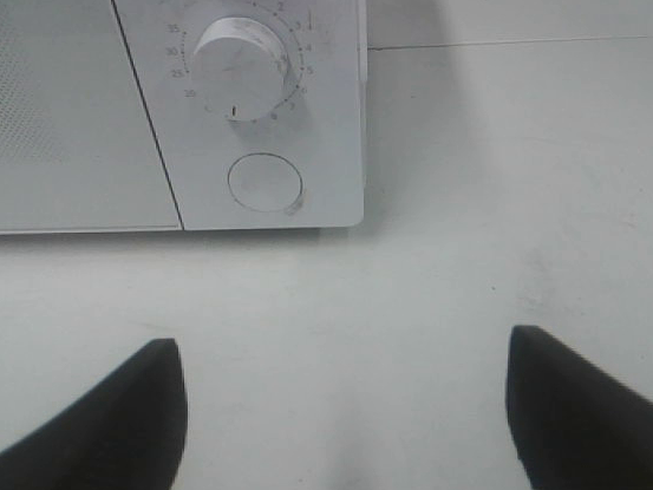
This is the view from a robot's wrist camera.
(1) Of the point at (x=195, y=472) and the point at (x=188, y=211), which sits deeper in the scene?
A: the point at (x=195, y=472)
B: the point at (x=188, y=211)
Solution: B
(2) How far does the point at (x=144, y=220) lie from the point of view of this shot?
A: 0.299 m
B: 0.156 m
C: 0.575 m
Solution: A
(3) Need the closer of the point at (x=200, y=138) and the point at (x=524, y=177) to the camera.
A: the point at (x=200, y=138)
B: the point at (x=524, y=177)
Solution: A
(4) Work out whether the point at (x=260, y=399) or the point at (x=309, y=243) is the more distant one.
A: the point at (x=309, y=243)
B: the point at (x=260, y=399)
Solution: A
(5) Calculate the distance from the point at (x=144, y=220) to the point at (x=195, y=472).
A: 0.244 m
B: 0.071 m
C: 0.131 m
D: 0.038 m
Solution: C
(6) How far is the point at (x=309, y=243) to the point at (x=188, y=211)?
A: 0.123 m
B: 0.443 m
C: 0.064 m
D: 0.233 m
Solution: C
